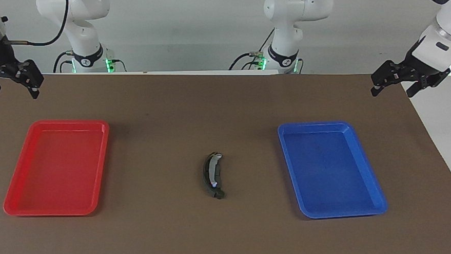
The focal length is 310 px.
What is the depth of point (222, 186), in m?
0.96
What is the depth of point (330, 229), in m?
0.90
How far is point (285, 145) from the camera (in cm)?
103.3
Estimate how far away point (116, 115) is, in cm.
111.7
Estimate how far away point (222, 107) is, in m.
1.16
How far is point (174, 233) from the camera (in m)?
0.88
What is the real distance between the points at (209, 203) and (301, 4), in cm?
76.2
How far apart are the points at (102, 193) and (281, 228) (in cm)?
53.4
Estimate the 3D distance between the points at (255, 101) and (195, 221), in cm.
51.3
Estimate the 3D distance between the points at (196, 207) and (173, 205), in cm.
7.0
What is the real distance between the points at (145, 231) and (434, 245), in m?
0.81
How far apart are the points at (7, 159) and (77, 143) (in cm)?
21.9
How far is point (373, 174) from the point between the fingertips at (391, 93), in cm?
31.2
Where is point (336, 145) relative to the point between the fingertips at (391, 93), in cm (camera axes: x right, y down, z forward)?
0.3, 13.5, 28.7
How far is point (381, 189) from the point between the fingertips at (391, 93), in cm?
32.4
